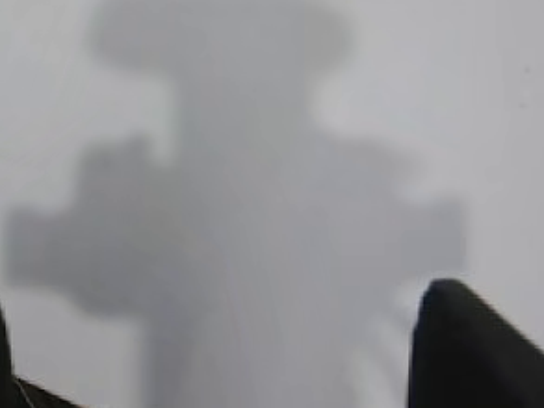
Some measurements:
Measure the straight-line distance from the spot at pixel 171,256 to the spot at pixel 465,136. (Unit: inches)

4.2 inches

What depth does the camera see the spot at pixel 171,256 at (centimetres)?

29.7 centimetres

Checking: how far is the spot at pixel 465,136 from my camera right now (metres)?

0.312 metres

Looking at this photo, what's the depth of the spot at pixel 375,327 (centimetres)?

29.9 centimetres

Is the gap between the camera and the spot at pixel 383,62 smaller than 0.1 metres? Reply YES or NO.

NO

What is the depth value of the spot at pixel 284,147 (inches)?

12.0 inches

